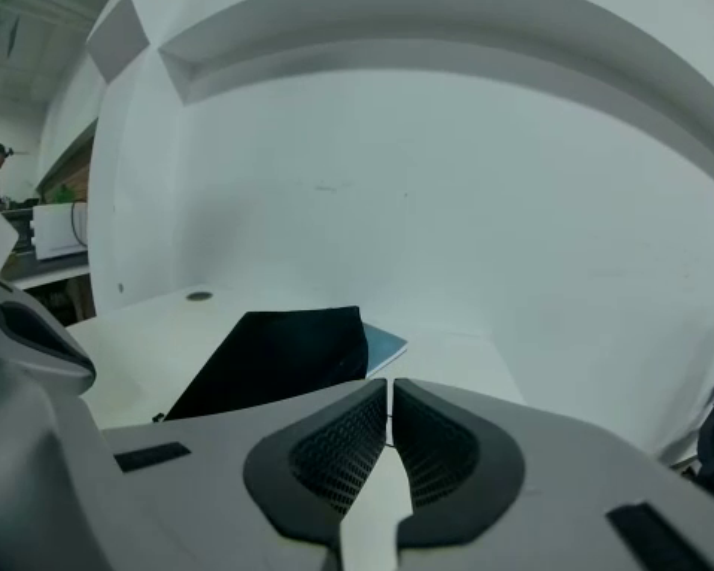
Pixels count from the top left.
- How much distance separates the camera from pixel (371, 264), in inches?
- 18.3 in.
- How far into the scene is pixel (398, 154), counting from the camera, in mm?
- 389 mm.
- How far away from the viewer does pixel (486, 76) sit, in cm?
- 28.6 cm.
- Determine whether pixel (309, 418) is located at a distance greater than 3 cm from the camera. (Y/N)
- Y.
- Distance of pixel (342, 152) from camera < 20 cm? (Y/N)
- N.
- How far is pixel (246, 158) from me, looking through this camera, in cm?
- 49.6 cm.
